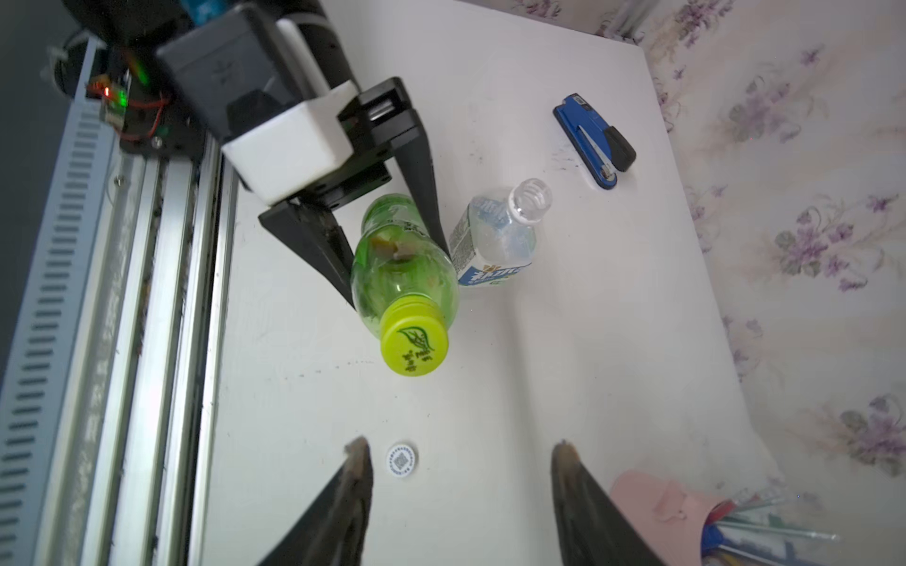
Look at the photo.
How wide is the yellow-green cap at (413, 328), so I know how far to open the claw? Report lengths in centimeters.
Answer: 2.8 centimeters
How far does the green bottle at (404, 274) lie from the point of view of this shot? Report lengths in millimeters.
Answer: 162 millimeters
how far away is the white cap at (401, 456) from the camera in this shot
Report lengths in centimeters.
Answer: 33.6 centimeters
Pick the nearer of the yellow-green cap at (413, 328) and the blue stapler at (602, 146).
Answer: the yellow-green cap
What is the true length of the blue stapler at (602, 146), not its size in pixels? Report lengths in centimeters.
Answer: 14.2 centimeters
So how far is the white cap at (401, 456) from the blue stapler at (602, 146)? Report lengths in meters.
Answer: 0.495 meters
